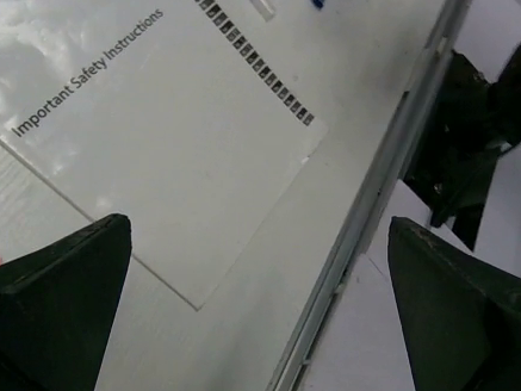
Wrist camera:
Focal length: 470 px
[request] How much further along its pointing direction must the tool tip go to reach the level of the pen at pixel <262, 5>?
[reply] Roughly 29.9 centimetres ahead of the tips.
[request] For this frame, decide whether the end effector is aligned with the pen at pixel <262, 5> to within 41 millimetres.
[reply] no
